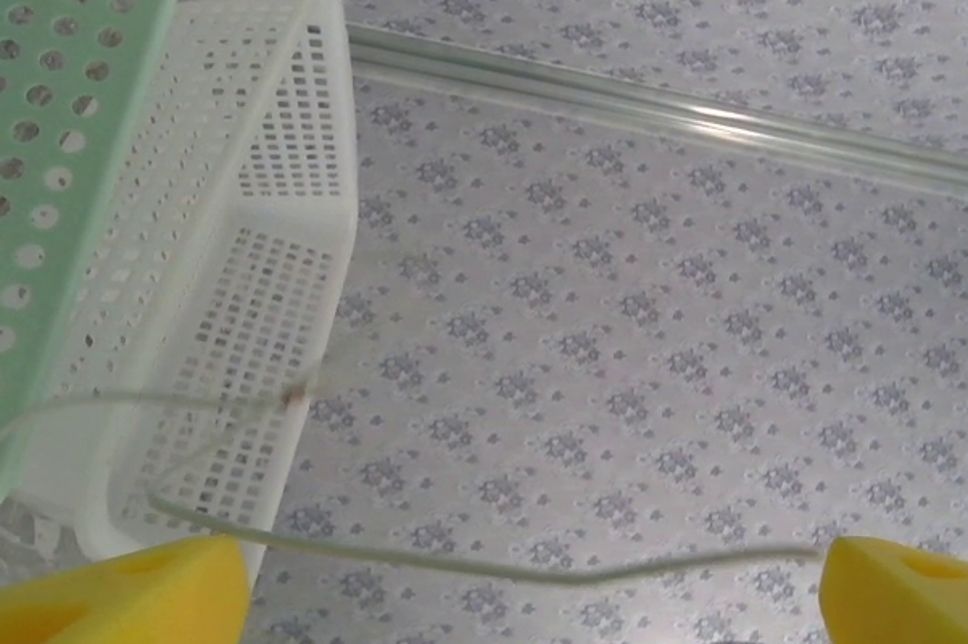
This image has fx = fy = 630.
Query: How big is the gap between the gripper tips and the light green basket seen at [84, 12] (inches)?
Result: 10.5
